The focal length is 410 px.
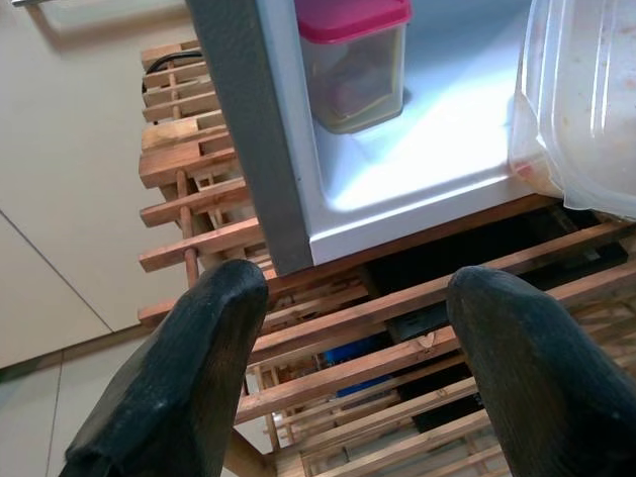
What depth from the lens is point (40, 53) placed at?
493 mm

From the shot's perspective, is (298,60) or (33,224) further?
(33,224)

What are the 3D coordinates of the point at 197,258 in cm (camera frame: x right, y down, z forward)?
(-8.0, 1.3, 27.2)

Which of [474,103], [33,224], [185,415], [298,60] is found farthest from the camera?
[33,224]

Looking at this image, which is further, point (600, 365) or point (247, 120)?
point (247, 120)

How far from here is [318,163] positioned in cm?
19.5

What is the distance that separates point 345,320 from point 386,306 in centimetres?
2.5

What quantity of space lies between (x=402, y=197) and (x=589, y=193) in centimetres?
8.9

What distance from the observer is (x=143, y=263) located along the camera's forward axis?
0.27 m

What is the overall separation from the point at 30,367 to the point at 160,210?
2.836ft

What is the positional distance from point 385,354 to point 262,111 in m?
0.14

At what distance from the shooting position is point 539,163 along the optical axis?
19.3cm

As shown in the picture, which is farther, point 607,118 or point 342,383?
point 342,383

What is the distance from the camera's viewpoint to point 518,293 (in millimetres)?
77

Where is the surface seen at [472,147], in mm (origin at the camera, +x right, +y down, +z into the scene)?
(94, -56, 246)

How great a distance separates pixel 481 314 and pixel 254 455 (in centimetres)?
26.7

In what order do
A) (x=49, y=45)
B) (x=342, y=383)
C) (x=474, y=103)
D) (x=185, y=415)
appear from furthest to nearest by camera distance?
1. (x=49, y=45)
2. (x=474, y=103)
3. (x=342, y=383)
4. (x=185, y=415)

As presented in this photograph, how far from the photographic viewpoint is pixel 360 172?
0.24 m

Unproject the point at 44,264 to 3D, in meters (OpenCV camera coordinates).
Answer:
(-0.484, 0.046, 0.724)

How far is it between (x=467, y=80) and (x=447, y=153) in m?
0.08

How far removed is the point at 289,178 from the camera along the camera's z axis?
0.620 feet

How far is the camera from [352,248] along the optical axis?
233 millimetres

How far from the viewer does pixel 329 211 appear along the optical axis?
22.0 cm
